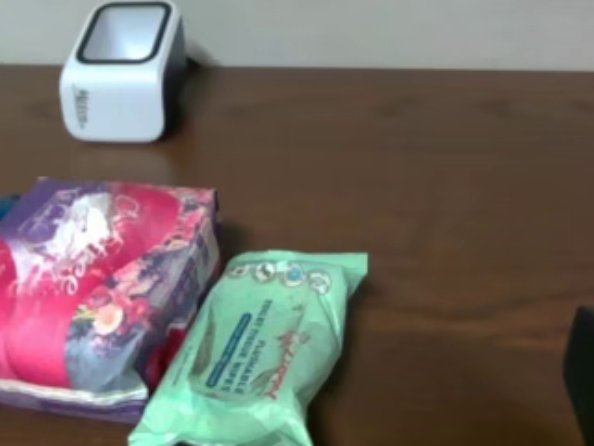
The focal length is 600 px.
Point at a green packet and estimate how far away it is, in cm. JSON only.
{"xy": [257, 357], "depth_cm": 26.6}
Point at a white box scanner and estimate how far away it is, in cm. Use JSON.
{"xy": [129, 62], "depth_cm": 47.9}
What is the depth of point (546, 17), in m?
0.542
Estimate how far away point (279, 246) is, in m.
0.379
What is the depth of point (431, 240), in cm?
37.3
